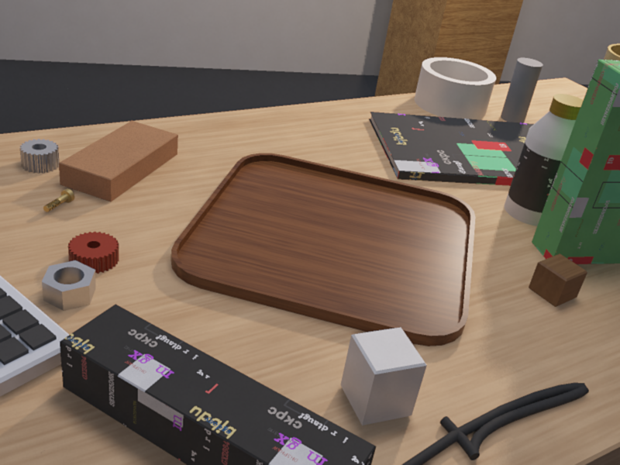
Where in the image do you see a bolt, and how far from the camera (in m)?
(61, 199), 0.589 m

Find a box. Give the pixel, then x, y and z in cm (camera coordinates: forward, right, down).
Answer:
(118, 160), at (62.7, -17.2, -6.4)

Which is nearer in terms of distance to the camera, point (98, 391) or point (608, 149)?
point (98, 391)

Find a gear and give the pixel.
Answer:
[39,156]

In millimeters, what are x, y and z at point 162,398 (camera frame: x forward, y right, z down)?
(378, -80, 90)

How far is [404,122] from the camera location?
0.825 m

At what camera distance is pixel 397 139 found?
30.80 inches

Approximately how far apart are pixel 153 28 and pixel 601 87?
2.493 m

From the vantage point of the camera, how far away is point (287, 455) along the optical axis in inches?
14.08

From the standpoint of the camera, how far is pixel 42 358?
426 mm

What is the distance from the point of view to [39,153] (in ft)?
2.057

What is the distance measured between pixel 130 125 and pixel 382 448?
423mm

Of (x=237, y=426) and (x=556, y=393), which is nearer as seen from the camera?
(x=237, y=426)

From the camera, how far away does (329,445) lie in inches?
14.44

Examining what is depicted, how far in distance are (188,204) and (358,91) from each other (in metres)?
2.397

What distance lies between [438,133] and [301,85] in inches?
84.99

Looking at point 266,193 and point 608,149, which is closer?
point 608,149

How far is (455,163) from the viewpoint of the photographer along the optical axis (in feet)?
2.458

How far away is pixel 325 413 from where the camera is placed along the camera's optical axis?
43.7 cm

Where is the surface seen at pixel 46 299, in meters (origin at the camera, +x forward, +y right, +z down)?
(0.488, -0.184, 0.047)

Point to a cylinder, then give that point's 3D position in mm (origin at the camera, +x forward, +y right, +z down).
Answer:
[521,90], at (875, 265, -178)
